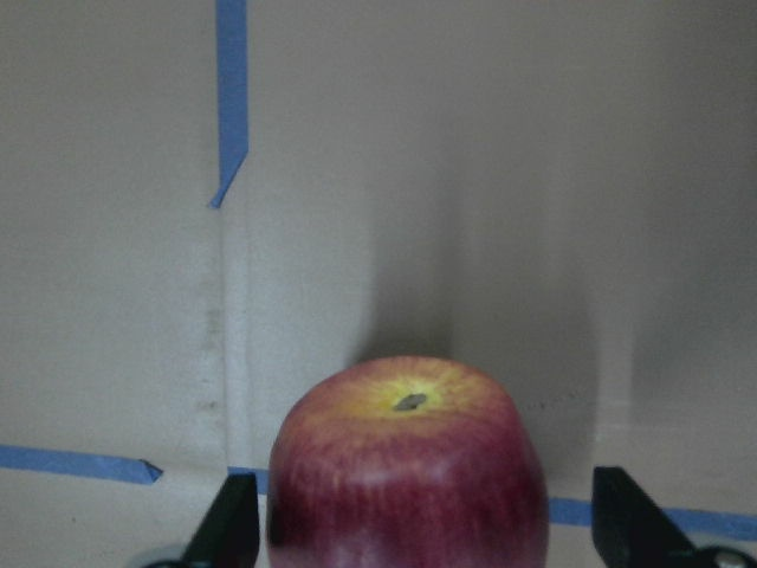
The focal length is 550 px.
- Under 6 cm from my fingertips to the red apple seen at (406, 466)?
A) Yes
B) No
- A
